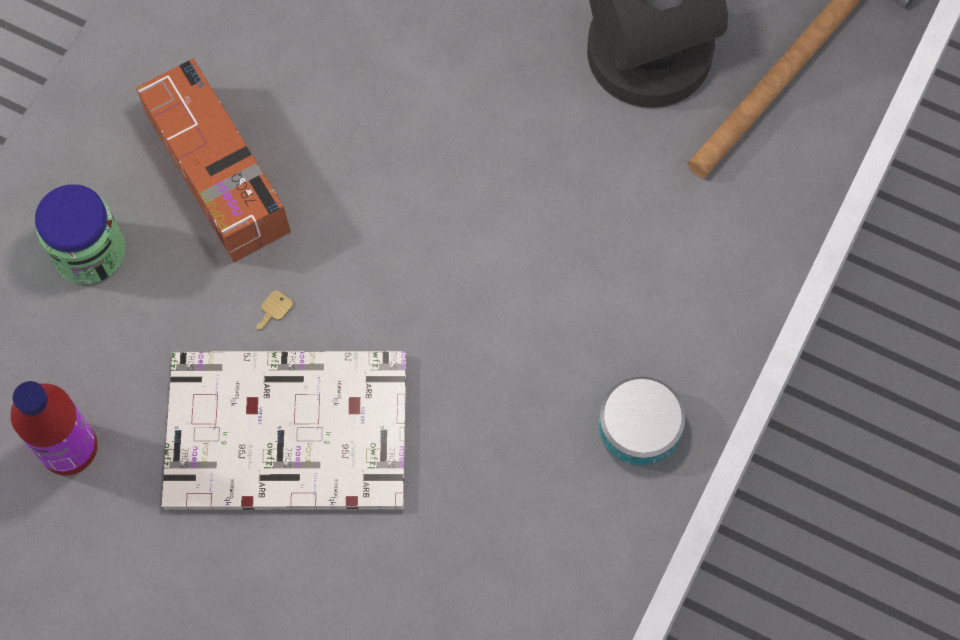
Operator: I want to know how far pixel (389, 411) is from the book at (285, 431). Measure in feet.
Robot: About 0.4 ft
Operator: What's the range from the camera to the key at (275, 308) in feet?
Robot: About 6.0 ft
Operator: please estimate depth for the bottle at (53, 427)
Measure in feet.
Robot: About 5.4 ft
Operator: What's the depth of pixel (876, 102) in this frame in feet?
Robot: About 6.3 ft
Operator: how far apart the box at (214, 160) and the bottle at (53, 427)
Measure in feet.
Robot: About 1.1 ft
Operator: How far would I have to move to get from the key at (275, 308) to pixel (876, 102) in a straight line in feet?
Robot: About 2.3 ft
